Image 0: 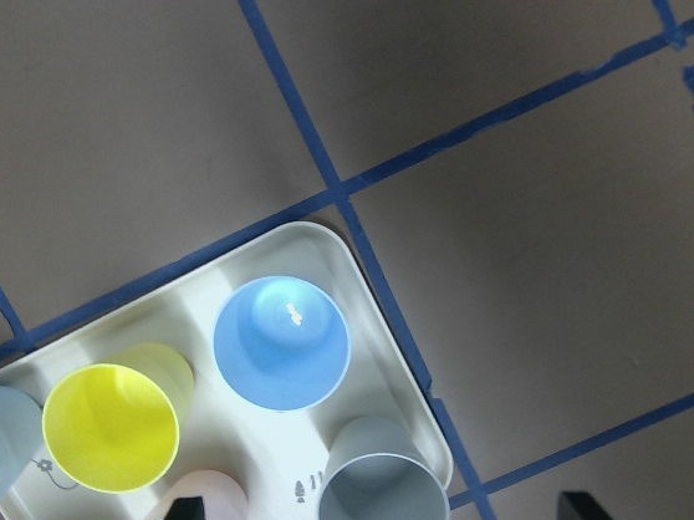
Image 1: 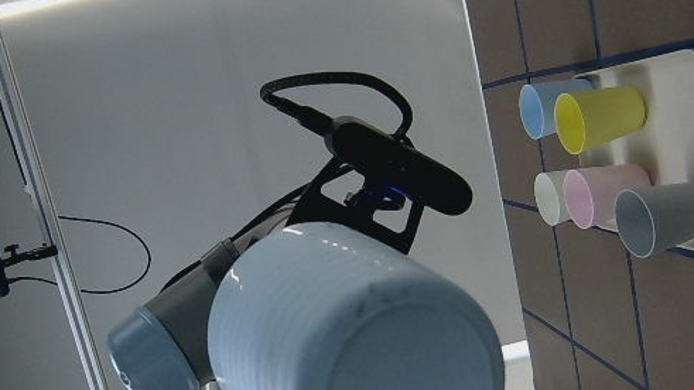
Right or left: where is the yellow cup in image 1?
right

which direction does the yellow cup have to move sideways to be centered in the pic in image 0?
right

